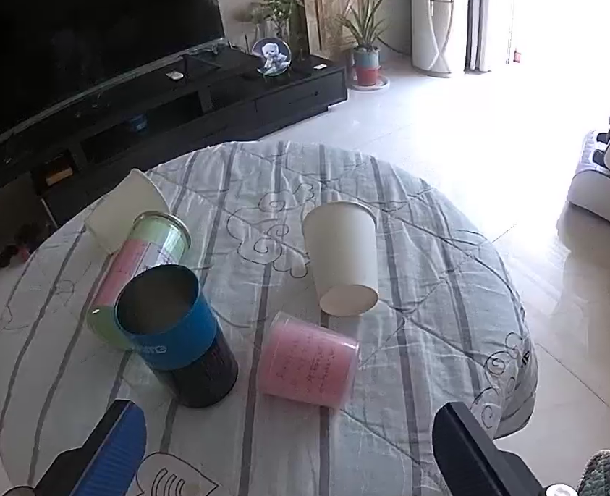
The estimated depth of the pink cup at pixel x=308, y=361 from the camera is 0.314 meters.
Between the white paper cup at pixel x=344, y=257 and the point at x=145, y=321, the nearer to the camera turns out to be the point at x=145, y=321.
Looking at the point at x=49, y=40 and the point at x=162, y=115, the one further back is the point at x=162, y=115.
The vector from the pink cup at pixel x=308, y=361 to the white paper cup at pixel x=344, y=257 has a length of 0.107 meters.
In this image, the depth of the point at x=43, y=403 is roughly 0.353 meters.
From the lens, the point at x=454, y=430 is about 0.097 meters away.
